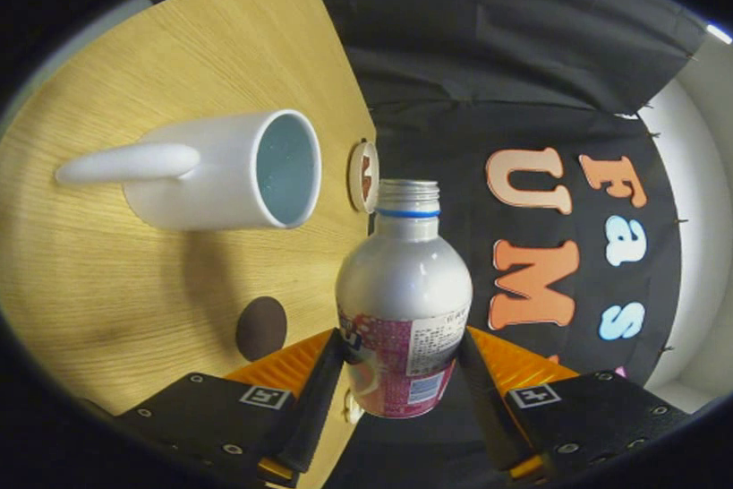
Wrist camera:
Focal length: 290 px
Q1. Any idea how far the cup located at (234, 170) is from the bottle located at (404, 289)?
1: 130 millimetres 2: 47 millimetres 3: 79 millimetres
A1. 3

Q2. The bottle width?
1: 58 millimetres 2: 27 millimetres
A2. 1

